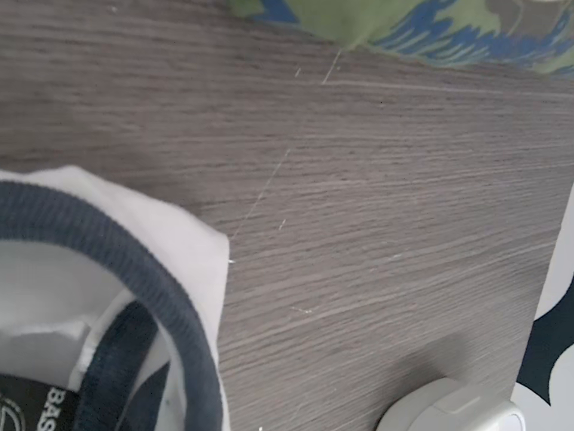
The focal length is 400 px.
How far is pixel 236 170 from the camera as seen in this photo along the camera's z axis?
131 mm

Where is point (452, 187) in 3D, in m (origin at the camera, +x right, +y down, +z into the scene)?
(0.077, -0.012, 0.215)

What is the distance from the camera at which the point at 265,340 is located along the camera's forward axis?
15.8cm

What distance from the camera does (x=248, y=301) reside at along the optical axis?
0.148m

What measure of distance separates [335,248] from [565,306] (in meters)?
0.297

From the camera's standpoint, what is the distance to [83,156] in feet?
0.325

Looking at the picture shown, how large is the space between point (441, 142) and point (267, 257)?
10.1 cm

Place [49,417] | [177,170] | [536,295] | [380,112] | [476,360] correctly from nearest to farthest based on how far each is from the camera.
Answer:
1. [49,417]
2. [177,170]
3. [380,112]
4. [476,360]
5. [536,295]

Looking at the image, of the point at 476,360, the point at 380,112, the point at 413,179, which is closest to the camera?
the point at 380,112

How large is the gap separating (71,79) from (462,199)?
0.192m

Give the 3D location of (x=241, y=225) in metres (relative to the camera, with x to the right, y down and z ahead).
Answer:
(-0.017, 0.003, 0.138)

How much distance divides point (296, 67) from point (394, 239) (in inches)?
3.63

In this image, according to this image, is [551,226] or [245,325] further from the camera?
[551,226]

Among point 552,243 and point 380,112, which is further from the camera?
point 552,243

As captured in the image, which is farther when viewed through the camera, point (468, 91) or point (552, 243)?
point (552, 243)

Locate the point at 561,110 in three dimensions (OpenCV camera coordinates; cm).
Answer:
(15.0, -5.4, 26.7)

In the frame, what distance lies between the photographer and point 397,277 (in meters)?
0.205

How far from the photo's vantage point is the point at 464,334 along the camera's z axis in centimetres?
26.5

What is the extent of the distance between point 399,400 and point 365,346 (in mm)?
55

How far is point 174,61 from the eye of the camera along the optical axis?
4.34 inches

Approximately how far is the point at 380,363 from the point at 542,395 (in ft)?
0.882

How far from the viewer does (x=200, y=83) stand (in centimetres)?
11.7

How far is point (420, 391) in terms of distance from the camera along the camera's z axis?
241 mm
